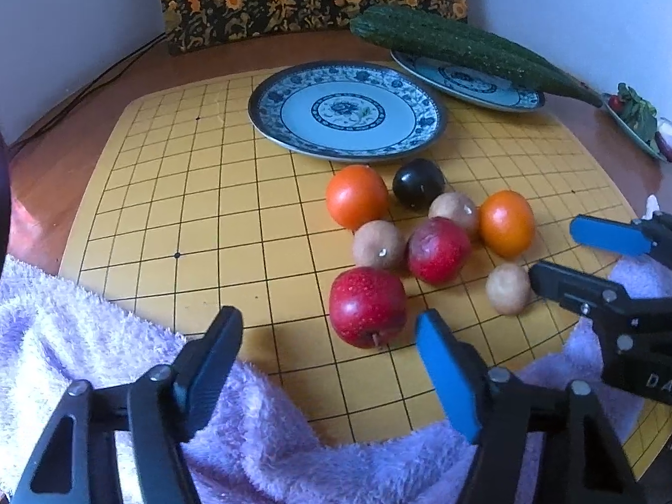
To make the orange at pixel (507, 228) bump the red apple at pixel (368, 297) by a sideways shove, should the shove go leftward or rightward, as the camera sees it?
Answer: leftward
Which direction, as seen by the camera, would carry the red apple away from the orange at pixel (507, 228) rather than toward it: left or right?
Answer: left
